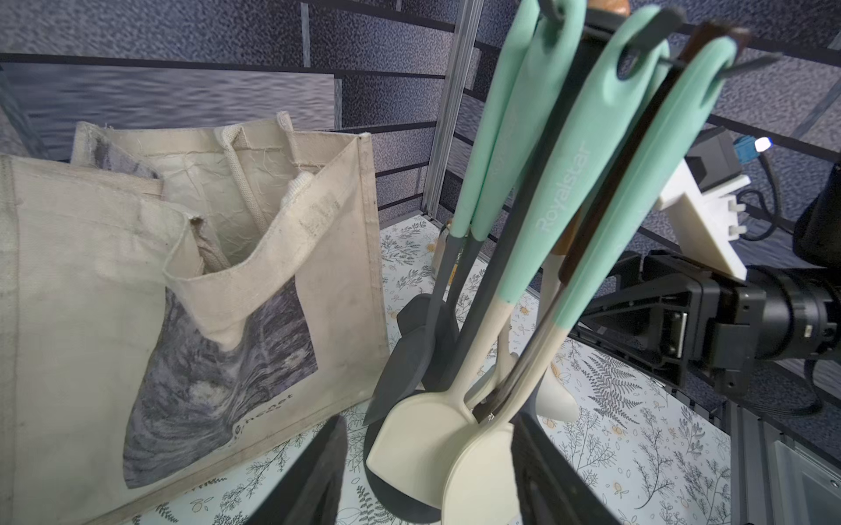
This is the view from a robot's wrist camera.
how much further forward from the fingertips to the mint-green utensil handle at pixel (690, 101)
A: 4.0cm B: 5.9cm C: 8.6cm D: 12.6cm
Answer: A
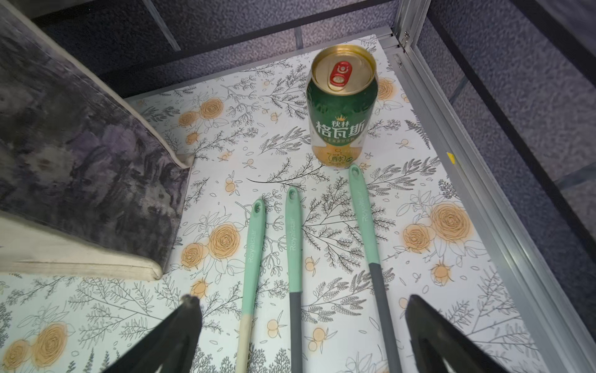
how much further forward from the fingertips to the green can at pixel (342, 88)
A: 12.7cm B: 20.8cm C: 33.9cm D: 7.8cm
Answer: A
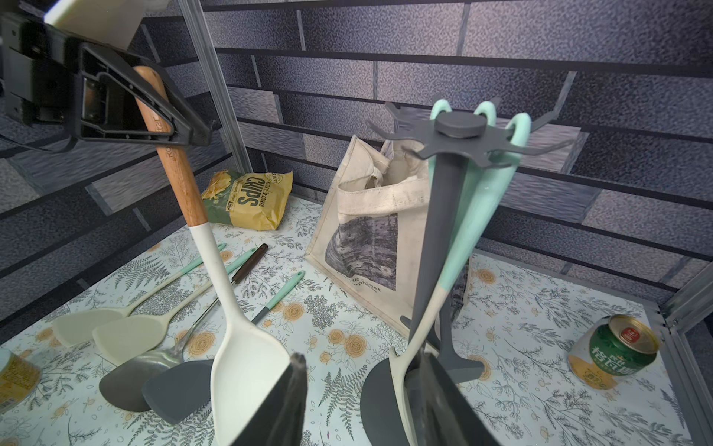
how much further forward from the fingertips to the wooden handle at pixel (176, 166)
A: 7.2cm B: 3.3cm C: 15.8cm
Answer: C
